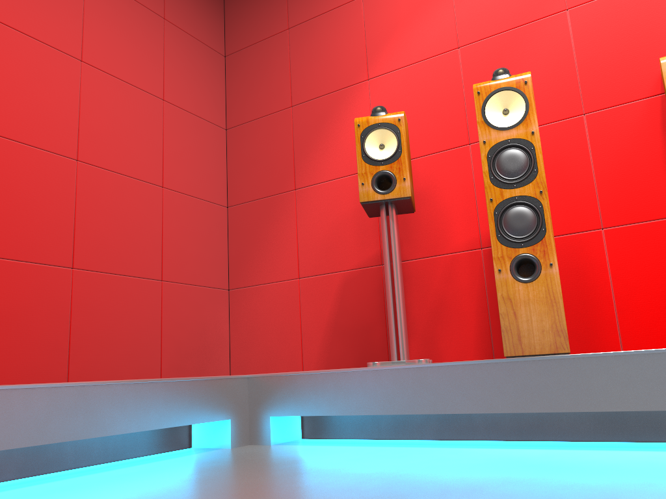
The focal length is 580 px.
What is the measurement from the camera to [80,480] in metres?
1.51

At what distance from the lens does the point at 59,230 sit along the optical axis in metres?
2.49

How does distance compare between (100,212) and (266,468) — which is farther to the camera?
(100,212)

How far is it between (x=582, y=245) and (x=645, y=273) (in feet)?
0.83

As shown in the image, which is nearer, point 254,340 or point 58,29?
point 58,29

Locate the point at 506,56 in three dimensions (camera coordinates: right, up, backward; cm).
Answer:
(80, 89, -266)

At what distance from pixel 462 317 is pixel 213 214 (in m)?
1.56

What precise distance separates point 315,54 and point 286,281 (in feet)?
4.25

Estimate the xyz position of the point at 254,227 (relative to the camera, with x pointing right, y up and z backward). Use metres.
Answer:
(-0.45, 0.13, -3.31)

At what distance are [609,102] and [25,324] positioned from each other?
2538 millimetres

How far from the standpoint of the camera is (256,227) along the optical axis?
3.31m

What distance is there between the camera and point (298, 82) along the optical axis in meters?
3.31

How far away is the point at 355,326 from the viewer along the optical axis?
2861mm

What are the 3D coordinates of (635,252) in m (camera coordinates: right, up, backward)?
(1.18, -0.01, -2.25)

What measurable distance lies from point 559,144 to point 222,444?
71.9 inches

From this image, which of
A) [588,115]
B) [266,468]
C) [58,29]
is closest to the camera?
[266,468]

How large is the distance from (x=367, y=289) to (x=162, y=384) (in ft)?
4.18

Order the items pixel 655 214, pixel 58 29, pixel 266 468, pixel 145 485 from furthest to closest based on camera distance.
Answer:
pixel 58 29 > pixel 655 214 > pixel 266 468 > pixel 145 485

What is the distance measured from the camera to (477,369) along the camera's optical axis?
5.63 feet

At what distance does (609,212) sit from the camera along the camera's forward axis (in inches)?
91.4

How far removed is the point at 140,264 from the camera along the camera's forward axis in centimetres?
283

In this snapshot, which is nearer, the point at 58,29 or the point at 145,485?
the point at 145,485

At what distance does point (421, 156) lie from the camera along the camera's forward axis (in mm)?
2814
